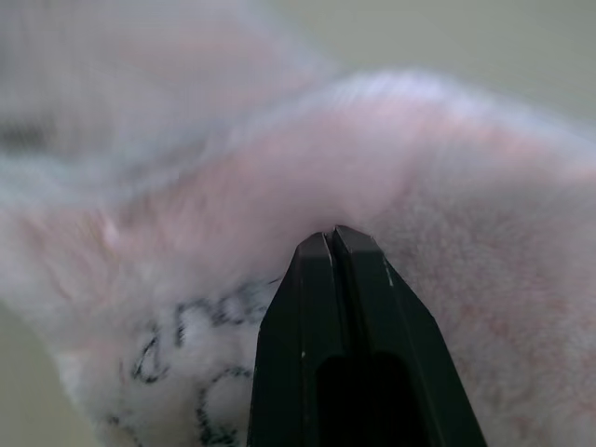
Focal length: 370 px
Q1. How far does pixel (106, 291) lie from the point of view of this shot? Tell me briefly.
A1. Estimated at 8.6 centimetres.

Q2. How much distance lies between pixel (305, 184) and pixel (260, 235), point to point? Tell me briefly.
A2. About 1.8 centimetres.

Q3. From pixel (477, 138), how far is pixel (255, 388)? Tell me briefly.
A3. Looks like 8.1 centimetres.

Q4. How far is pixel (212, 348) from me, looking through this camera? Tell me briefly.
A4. It's about 8.5 centimetres away.

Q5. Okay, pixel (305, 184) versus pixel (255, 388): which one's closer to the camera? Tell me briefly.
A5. Pixel (255, 388), by the look of it.

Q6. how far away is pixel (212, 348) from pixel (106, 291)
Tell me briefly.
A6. I get 2.9 centimetres.

